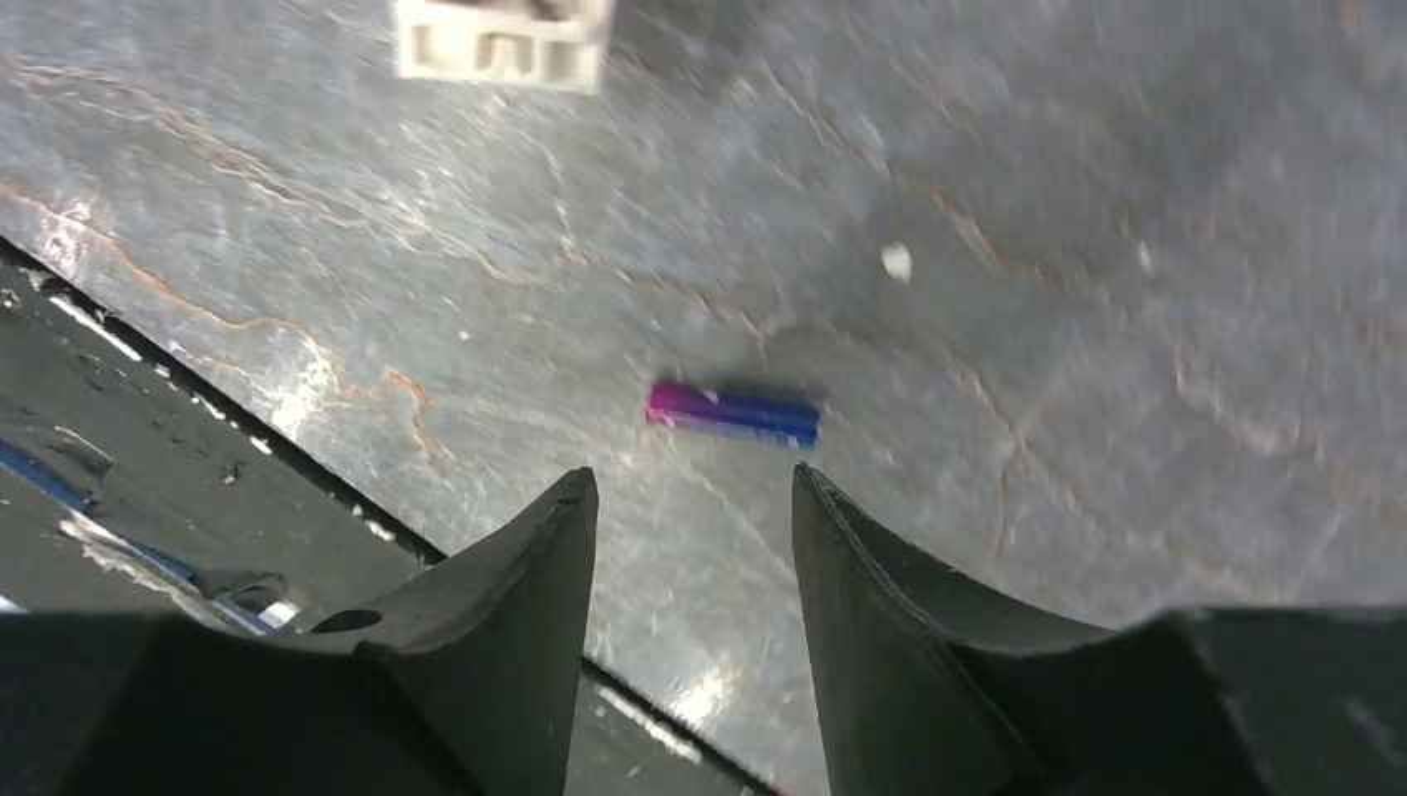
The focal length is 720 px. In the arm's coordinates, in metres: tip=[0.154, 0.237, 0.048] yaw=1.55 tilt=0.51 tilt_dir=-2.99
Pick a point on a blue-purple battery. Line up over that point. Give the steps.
Blue-purple battery: at (735, 415)
Where the gripper would land: (709, 413)
Error right in the picture ~ 0.007 m
Error up in the picture ~ -0.001 m
Picture right, in the arm's axes = (cos(yaw), sin(yaw)) = (cos(1.55), sin(1.55)) = (0.021, 1.000)
Picture up, in the arm's axes = (-sin(yaw), cos(yaw)) = (-1.000, 0.021)
Move = error right * picture right + error up * picture up = 0.007 * (0.021, 1.000) + (-0.001) * (-1.000, 0.021) = (0.001, 0.007) m
Goal = tip + move = (0.154, 0.237) + (0.001, 0.007) = (0.155, 0.244) m
Distance to move = sqrt(0.001**2 + 0.007**2) = 0.007 m
Already lined up (within 0.02 m)? 0.007 < 0.02, so yes
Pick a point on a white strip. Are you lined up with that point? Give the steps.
White strip: at (75, 314)
Where the gripper would land: (709, 413)
Error right in the picture ~ -0.175 m
Error up in the picture ~ 0.022 m
Picture right, in the arm's axes = (cos(yaw), sin(yaw)) = (cos(1.55), sin(1.55)) = (0.021, 1.000)
Picture up, in the arm's axes = (-sin(yaw), cos(yaw)) = (-1.000, 0.021)
Move = error right * picture right + error up * picture up = -0.175 * (0.021, 1.000) + 0.022 * (-1.000, 0.021) = (-0.026, -0.175) m
Goal = tip + move = (0.154, 0.237) + (-0.026, -0.175) = (0.128, 0.062) m
Distance to move = sqrt((-0.026)**2 + (-0.175)**2) = 0.177 m
Lined up (within 0.02 m)? 0.177 >= 0.02, so no
